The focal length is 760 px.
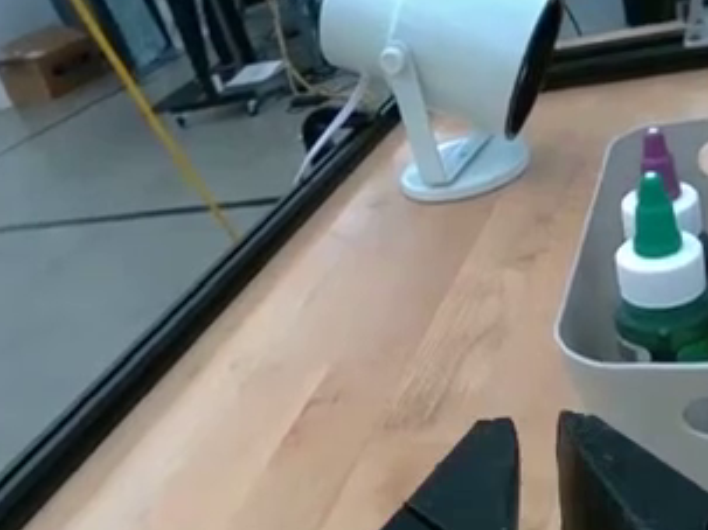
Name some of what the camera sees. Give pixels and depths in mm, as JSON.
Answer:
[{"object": "large white cylinder", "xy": [431, 26], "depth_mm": 516}]

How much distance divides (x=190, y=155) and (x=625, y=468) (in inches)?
156.14

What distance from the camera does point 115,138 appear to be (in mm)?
4654

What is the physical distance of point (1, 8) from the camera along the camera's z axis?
218.19 inches

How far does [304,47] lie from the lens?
12.934 feet

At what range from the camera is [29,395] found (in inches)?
89.43

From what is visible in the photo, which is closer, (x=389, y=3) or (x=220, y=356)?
(x=220, y=356)

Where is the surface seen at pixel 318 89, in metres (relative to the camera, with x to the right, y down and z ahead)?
(-0.153, -0.841, 3.750)

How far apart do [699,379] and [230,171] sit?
334.7 centimetres

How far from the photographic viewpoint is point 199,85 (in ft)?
14.407

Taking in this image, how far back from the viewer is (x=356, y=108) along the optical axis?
0.669m

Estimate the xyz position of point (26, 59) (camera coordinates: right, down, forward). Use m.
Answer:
(-2.173, -1.379, 5.502)

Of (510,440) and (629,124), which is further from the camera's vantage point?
(629,124)

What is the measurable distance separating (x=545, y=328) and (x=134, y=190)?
11.478 feet

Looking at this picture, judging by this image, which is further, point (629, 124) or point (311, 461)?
point (629, 124)

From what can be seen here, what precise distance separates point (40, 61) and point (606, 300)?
584.0cm

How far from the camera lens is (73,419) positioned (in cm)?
43.4

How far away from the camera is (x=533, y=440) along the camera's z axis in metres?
0.323
